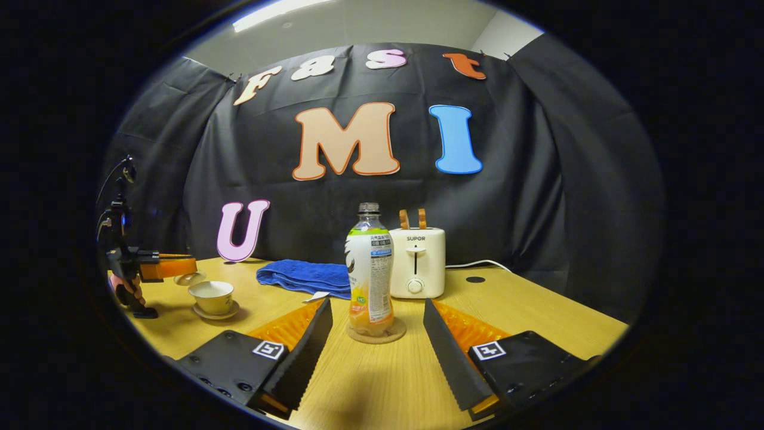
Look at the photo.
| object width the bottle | 56 millimeters. |
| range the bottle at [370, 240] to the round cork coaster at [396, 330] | 181 millimeters. |
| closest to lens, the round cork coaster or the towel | The round cork coaster. |
